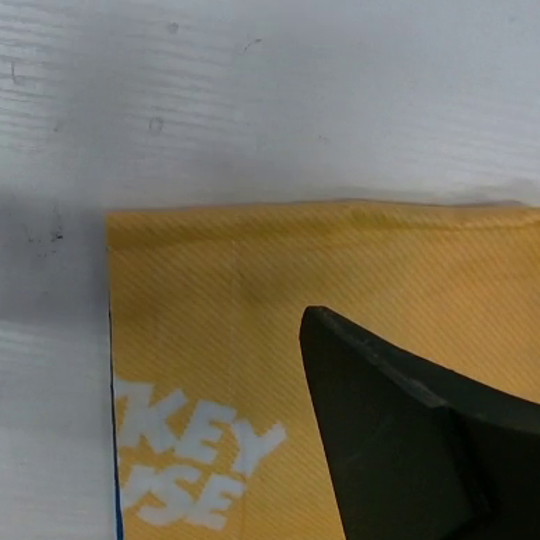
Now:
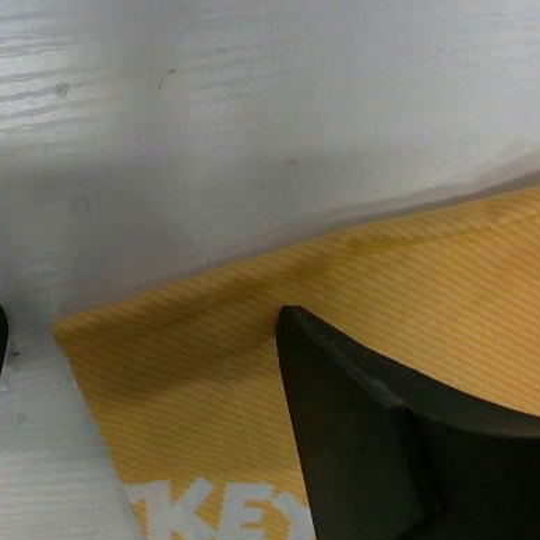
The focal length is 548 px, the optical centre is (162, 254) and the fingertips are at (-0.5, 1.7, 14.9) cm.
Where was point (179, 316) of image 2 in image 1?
[208, 237]
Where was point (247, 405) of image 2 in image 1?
[238, 333]
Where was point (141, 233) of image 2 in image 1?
[198, 161]
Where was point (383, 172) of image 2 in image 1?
[388, 166]
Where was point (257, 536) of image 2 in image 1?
[210, 455]
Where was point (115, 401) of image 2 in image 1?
[133, 298]
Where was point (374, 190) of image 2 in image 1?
[379, 178]
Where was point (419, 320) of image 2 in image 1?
[384, 295]
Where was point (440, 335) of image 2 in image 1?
[395, 311]
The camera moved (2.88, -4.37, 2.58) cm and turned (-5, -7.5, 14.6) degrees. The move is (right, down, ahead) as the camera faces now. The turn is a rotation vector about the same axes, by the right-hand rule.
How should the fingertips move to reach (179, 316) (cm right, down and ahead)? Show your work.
Match in image 1: (208, 237)
Lens distortion: small
Corrected for the turn = (208, 237) rotated by (5, 7.5, -14.6) degrees = (269, 168)
Shift in y = 168 − 316 = -148 px
Pixels from centre = 168 − 254 = -86 px
Depth = (focal length × move down − pixels from centre × move ahead) ÷ shift = (548 × (-4.37) − (-86) × 2.58) ÷ (-148) = (-2394.76 − (-221.88)) ÷ (-148) = -2172.88 ÷ (-148) = 14.7 cm
Right of the camera = (x − centre x) × depth ÷ focal length = (179 − 162) × 14.7 ÷ 548 = 0.5 cm
Down from the camera = (y − centre y) × depth ÷ focal length = (316 − 254) × 14.7 ÷ 548 = 1.7 cm
From the fingertips = (right, down, depth) − fingertips = (0.5, 1.7, 14.7) − (-0.5, 1.7, 14.9) = (1.0, 0.0, -0.2) cm
Is that point where the fingertips would close? yes
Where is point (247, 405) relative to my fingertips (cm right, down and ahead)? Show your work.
Match in image 1: (238, 333)
Lens distortion: small
Corrected for the turn = (238, 333) rotated by (5, 7.5, -14.6) degrees = (323, 255)
Shift in y = 255 − 405 = -150 px
Pixels from centre = 255 − 254 = 1 px
Depth = (focal length × move down − pixels from centre × move ahead) ÷ shift = (548 × (-4.37) − 1 × 2.58) ÷ (-150) = (-2394.76 − 2.58) ÷ (-150) = -2397.34 ÷ (-150) = 16.0 cm
Right of the camera = (x − centre x) × depth ÷ focal length = (247 − 162) × 16.0 ÷ 548 = 2.5 cm
Down from the camera = (y − centre y) × depth ÷ focal length = (405 − 254) × 16.0 ÷ 548 = 4.4 cm
From the fingertips = (right, down, depth) − fingertips = (2.5, 4.4, 16.0) − (-0.5, 1.7, 14.9) = (3.0, 2.7, 1.1) cm
Is that point where the fingertips would close? no
